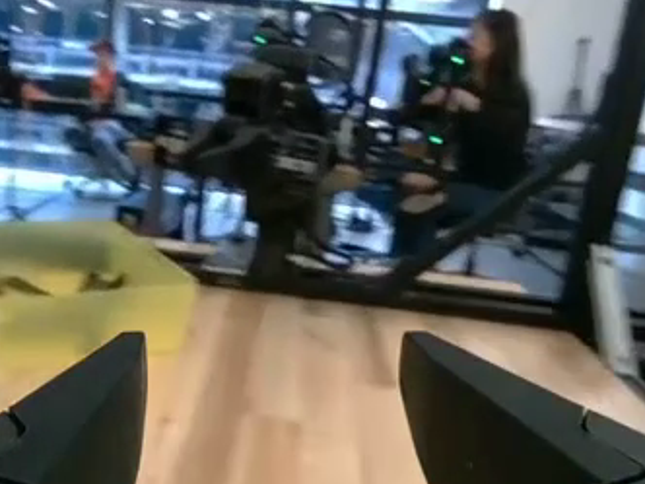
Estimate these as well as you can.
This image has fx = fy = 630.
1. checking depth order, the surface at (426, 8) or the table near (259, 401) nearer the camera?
the table near (259, 401)
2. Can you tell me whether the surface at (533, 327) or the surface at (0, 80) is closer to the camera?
the surface at (533, 327)
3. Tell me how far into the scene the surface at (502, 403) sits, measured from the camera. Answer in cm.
8.1 cm
